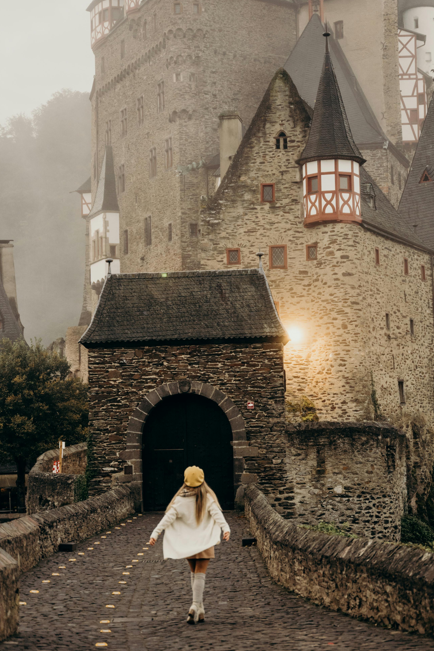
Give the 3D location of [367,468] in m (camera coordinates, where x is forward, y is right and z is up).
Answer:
(23.79, 3.42, -3.23)

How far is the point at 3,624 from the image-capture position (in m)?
7.41

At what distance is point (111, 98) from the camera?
5834 cm

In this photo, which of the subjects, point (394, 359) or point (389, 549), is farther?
point (394, 359)

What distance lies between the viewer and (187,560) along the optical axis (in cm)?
1126

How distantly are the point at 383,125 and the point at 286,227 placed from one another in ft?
63.0

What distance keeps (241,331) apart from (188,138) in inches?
1169

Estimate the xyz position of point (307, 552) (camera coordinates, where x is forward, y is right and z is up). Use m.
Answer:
(9.94, 0.85, -2.14)

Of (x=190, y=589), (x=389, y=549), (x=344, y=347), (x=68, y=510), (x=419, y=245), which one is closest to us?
(x=389, y=549)

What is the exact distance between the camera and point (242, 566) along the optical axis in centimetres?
1260

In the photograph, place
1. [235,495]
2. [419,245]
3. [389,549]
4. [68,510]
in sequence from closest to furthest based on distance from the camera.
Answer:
[389,549]
[68,510]
[235,495]
[419,245]

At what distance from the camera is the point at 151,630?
8445 millimetres

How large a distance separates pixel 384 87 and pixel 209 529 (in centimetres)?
4357

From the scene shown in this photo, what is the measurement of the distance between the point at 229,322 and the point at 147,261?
1178 inches

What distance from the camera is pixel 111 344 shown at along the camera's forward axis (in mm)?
21854

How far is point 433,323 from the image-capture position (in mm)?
38689

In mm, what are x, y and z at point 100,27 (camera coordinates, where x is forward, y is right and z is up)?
(60988, -6902, 17692)

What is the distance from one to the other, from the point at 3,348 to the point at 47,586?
33346mm

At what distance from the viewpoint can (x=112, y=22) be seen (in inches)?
2377

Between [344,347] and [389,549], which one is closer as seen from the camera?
[389,549]

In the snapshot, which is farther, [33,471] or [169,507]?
[33,471]

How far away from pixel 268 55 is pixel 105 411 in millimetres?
35044

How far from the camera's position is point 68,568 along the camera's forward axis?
12.4m
